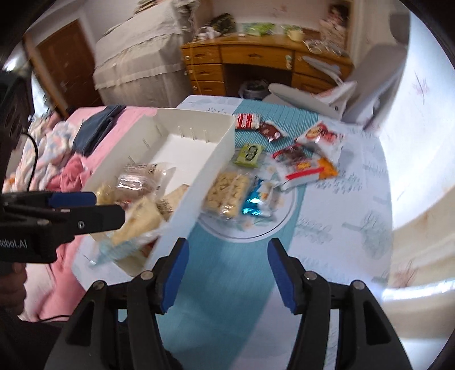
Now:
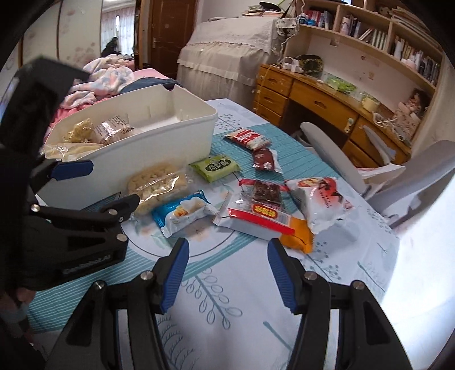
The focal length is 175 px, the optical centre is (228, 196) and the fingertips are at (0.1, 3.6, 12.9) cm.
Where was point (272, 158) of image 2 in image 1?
[274, 128]
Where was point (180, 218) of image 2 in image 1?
[267, 199]
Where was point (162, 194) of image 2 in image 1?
[241, 194]
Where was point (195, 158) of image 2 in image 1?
[230, 156]
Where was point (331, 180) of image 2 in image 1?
[321, 124]
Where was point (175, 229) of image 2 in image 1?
[269, 208]
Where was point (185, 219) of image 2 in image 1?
[269, 197]
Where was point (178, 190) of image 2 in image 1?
[248, 185]
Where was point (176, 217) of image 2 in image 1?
[265, 200]
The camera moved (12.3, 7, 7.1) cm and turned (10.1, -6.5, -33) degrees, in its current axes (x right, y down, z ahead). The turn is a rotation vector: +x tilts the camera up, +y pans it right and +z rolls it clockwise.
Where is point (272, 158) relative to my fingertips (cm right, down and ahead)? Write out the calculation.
Match in image 1: (274, 128)
Lens distortion: too large to triangulate
Depth ≈ 30.2 cm
Right of the camera ≈ 7.9 cm
Down from the camera ≈ -6.8 cm
From the fingertips = (right, down, depth) - fingertips = (7.9, -6.8, 30.2) - (0.1, 3.6, 12.9) = (7.8, -10.4, 17.3) cm
Would the fingertips close on that exact spot? no
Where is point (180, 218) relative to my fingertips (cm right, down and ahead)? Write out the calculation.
Match in image 1: (267, 199)
Lens distortion: small
Corrected for the turn = (267, 199) rotated by (-10.1, 6.5, 33) degrees = (271, 257)
Parallax in x = 271 - 180 = 91 px
Pixels from centre = 271 - 228 = 43 px
Depth = (focal length * move right - pixels from centre * move ahead) / parallax = (175 * 12.3 - 43 * 7.1) / 91 = (2152.5 - 305.3) / 91 = 1847.2 / 91 = 20.3 cm
Right of the camera ≈ -5.7 cm
Down from the camera ≈ 2.7 cm
From the fingertips = (right, down, depth) - fingertips = (-5.7, 2.7, 20.3) - (0.1, 3.6, 12.9) = (-5.8, -0.9, 7.4) cm
Would the fingertips close on that exact spot? no
